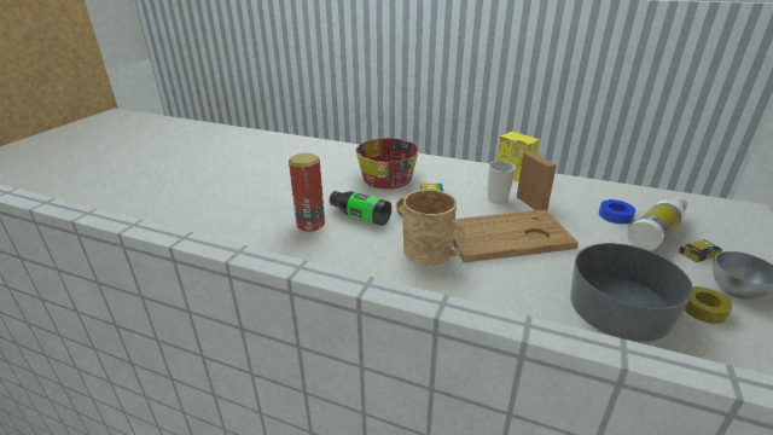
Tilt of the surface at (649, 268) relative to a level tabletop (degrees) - 85°
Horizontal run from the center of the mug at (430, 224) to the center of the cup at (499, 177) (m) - 0.24 metres
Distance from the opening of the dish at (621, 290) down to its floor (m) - 0.06 metres
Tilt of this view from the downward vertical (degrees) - 59°
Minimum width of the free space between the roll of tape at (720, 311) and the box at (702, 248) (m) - 0.09 metres
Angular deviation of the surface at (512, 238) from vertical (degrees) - 90°
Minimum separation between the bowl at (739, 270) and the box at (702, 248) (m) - 0.03 metres
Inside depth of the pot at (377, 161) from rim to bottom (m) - 0.06 metres
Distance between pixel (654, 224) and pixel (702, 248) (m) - 0.09 metres
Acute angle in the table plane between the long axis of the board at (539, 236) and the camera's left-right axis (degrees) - 11°
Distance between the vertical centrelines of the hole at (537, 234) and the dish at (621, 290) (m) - 0.18 metres
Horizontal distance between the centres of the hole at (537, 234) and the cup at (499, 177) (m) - 0.16 metres
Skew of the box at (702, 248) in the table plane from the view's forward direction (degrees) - 68°
